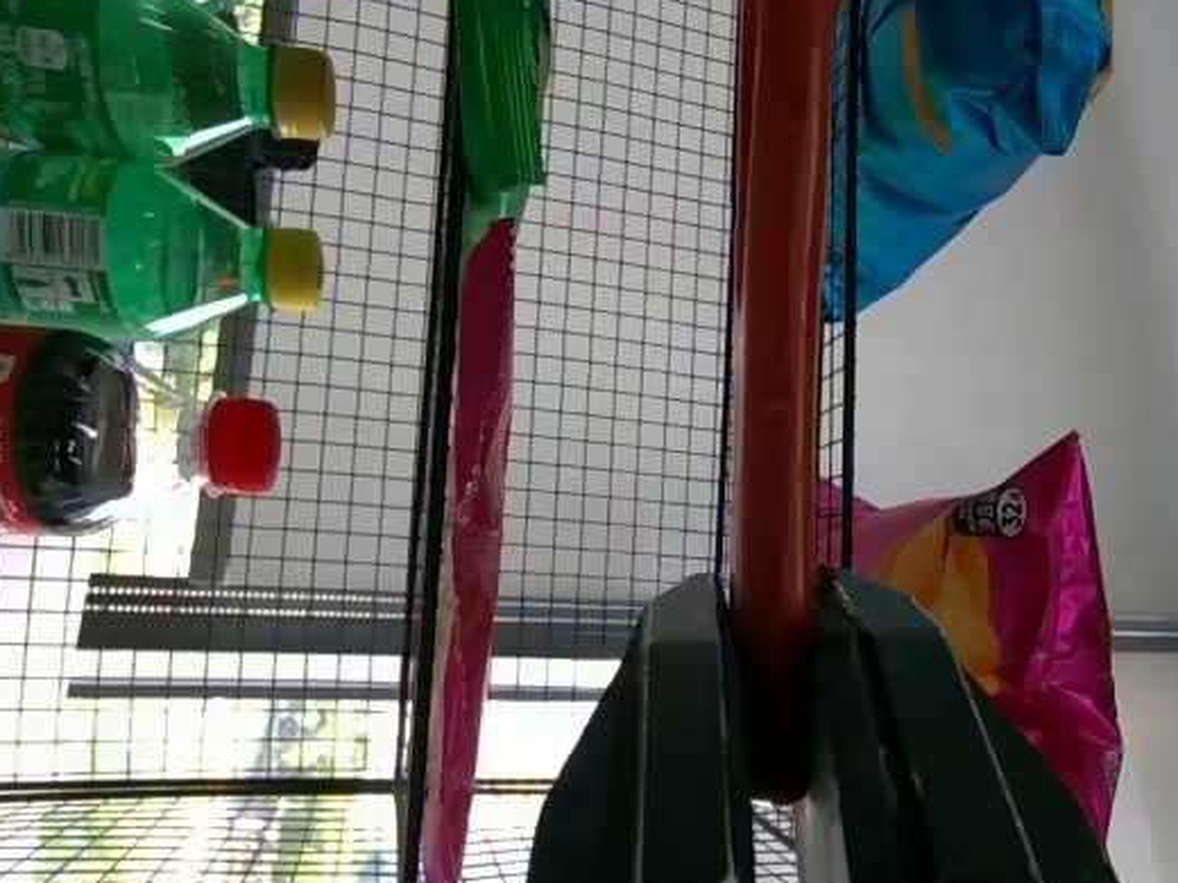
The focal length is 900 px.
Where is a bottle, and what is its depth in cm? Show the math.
Position in the image: (107, 247)
Edges: (125, 339), (144, 166)
Size in pixels = √((144 − 125)² + (339 − 166)²) = 174 px
Actual size ≈ 5.8 cm
Depth = focal length × actual size ÷ size in pixels = 900 × 5.8 ÷ 174 = 30.0 cm
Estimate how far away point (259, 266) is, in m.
0.32
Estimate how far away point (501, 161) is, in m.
0.21
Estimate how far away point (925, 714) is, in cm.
7.1
